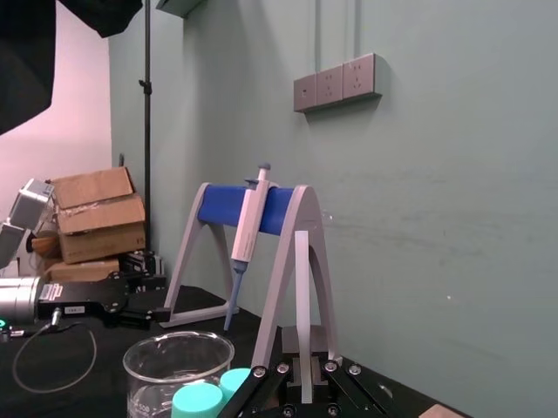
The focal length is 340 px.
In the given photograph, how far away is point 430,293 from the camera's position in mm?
709

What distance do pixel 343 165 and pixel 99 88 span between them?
7.459 feet

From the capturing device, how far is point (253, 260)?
1.171 metres

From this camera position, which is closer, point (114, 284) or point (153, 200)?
point (114, 284)

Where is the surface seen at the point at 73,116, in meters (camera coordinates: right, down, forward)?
(-1.443, -0.681, 2.352)

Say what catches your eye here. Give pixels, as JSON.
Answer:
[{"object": "rod", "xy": [302, 297]}]

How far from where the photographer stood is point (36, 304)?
0.393 metres

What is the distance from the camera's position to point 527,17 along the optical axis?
568mm

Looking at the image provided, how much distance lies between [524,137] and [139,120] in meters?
1.987

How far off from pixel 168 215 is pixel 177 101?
0.552 m

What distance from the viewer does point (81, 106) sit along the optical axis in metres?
2.375

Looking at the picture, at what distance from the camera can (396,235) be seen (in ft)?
2.504

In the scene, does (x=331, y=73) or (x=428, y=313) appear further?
(x=331, y=73)

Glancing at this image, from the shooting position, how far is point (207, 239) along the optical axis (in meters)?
1.443

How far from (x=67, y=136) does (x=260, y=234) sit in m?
1.949

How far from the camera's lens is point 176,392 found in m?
0.237

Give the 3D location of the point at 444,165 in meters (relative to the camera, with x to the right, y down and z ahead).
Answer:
(0.322, -0.097, 0.680)

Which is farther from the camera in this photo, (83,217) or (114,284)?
(83,217)
